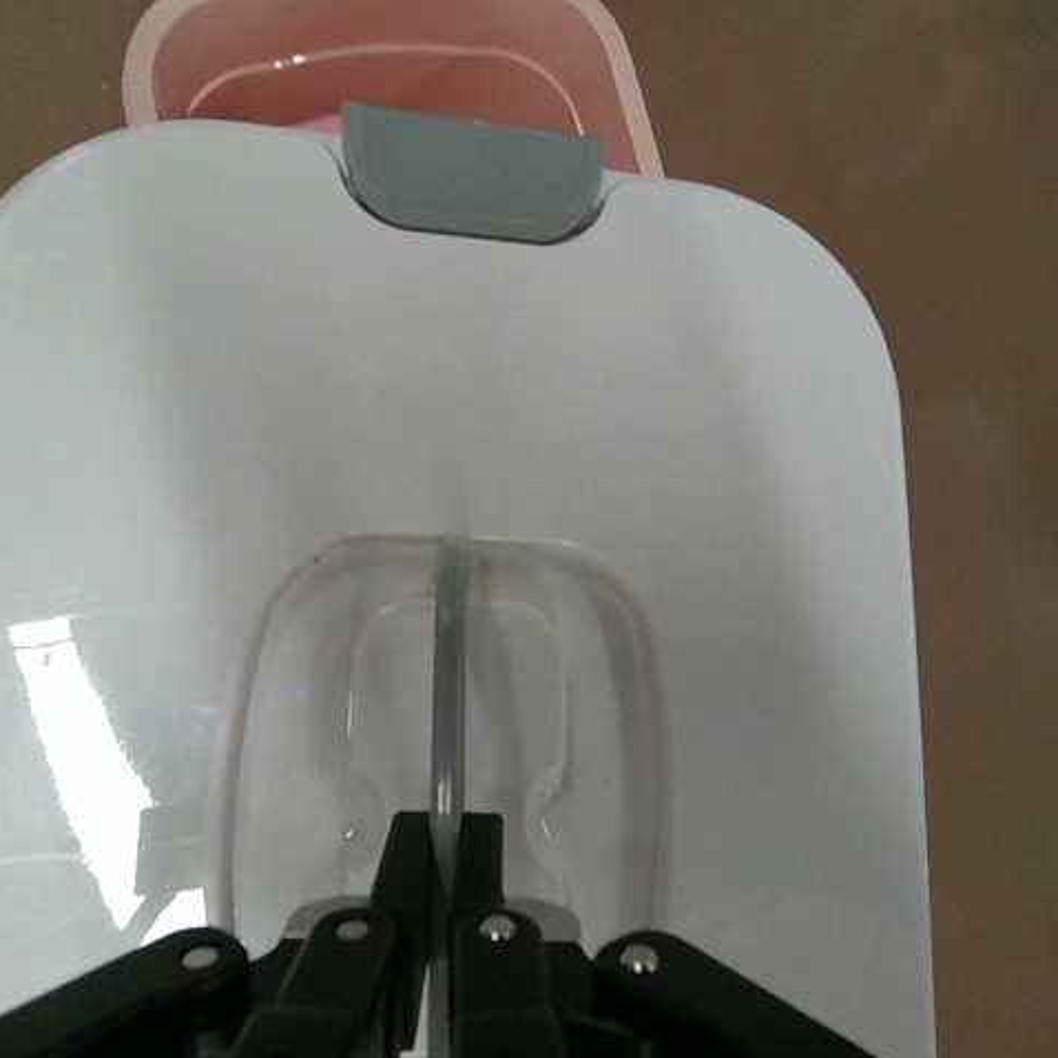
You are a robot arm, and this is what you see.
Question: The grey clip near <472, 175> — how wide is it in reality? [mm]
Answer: 28mm

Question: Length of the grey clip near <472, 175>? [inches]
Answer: 2.5in

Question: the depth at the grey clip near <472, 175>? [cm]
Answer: 20.6cm

